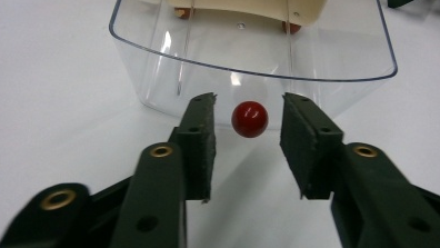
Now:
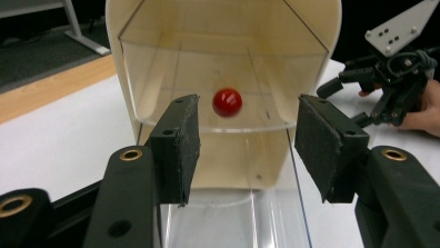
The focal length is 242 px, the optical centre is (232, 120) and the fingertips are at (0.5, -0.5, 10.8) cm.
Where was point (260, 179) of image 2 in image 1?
[298, 16]
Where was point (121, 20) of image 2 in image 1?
out of view
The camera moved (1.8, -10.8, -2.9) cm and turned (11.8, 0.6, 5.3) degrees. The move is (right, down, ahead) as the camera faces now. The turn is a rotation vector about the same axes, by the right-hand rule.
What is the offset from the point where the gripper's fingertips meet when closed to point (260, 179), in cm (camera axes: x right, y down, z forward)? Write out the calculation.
Same point in image 1: (298, 16)
Lens distortion: small
Without the rotation = (298, 16) rotated by (-11.8, -0.6, -5.3) degrees = (284, 66)
Disparity in y = 66 - 179 = -113 px
Pixels from centre = 66 - 120 = -54 px
Depth = (focal length * move down - pixels from centre * move ahead) / disparity = (242 * (-10.8) - (-54) * (-2.9)) / (-113) = (-2613.6 - 156.6) / (-113) = -2770.2 / (-113) = 24.5 cm
Right of the camera = (x - centre x) * depth / focal length = (260 - 232) * 24.5 / 242 = 2.8 cm
Down from the camera = (y - centre y) * depth / focal length = (179 - 120) * 24.5 / 242 = 6.0 cm
Offset = (right, down, depth) - fingertips = (2.8, 6.0, 24.5) - (0.5, -0.5, 10.8) = (2.3, 6.5, 13.7) cm
Would the fingertips close on that exact spot? no
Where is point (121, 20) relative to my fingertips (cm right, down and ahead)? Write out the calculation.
Same point in image 1: out of view, so can't triangulate
Depth: about 13.5 cm
Right of the camera = (x - centre x) * depth / focal length = (121 - 232) * 13.5 / 242 = -6.2 cm
Down from the camera = (y - centre y) * depth / focal length = (20 - 120) * 13.5 / 242 = -5.6 cm
Offset = (right, down, depth) - fingertips = (-6.2, -5.6, 13.5) - (0.5, -0.5, 10.8) = (-6.7, -5.1, 2.7) cm
Would the fingertips close on that exact spot? no
